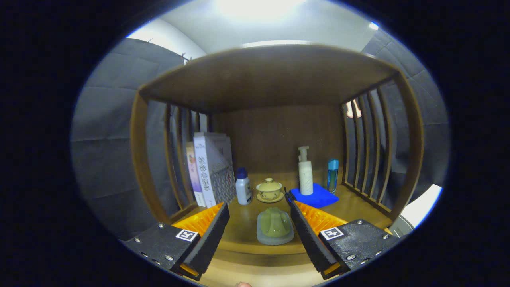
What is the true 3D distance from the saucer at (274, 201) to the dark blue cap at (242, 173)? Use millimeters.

That's roughly 138 mm.

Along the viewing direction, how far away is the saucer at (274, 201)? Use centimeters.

Estimated at 36.7 cm.

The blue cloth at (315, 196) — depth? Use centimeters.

The depth is 34.9 cm.

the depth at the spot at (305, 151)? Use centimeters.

Somewhere near 39.2 cm.

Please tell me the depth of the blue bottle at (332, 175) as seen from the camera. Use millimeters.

The blue bottle at (332, 175) sits about 355 mm away.

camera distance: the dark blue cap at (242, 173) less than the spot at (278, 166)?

yep

